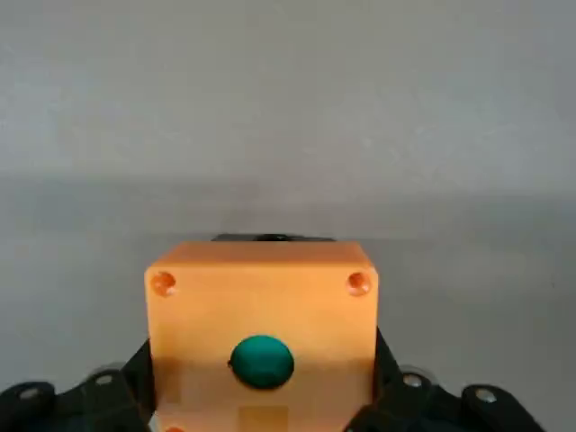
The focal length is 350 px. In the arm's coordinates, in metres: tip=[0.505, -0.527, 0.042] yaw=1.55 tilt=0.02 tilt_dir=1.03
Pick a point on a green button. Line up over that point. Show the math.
Green button: at (261, 362)
Where the gripper would land: (271, 334)
Offset right in the image ~ -0.001 m
Offset up in the image ~ 0.008 m (measured in the arm's xy plane; from this camera angle, the point appears below the landing spot)
Image right, in the arm's axes = (cos(yaw), sin(yaw)) = (cos(1.55), sin(1.55)) = (0.021, 1.000)
Image up, in the arm's axes = (-sin(yaw), cos(yaw)) = (-1.000, 0.021)
Move = offset right * image right + offset up * image up = -0.001 * (0.021, 1.000) + 0.008 * (-1.000, 0.021) = (-0.008, -0.001) m
Goal = tip + move = (0.505, -0.527) + (-0.008, -0.001) = (0.497, -0.528) m
Length of the move = sqrt((-0.008)**2 + (-0.001)**2) = 0.008 m
Lined up before moving (within 0.02 m)? 0.008 < 0.02, so yes
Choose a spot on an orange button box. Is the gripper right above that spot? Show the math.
Orange button box: at (261, 328)
Where the gripper would land: (271, 334)
Offset right in the image ~ 0.000 m
Offset up in the image ~ 0.021 m
Image right, in the arm's axes = (cos(yaw), sin(yaw)) = (cos(1.55), sin(1.55)) = (0.021, 1.000)
Image up, in the arm's axes = (-sin(yaw), cos(yaw)) = (-1.000, 0.021)
Move = offset right * image right + offset up * image up = 0.000 * (0.021, 1.000) + 0.021 * (-1.000, 0.021) = (-0.021, 0.000) m
Goal = tip + move = (0.505, -0.527) + (-0.021, 0.000) = (0.484, -0.527) m
Length of the move = sqrt((-0.021)**2 + 0.000**2) = 0.021 m
Lined up (within 0.02 m)? 0.021 >= 0.02, so no
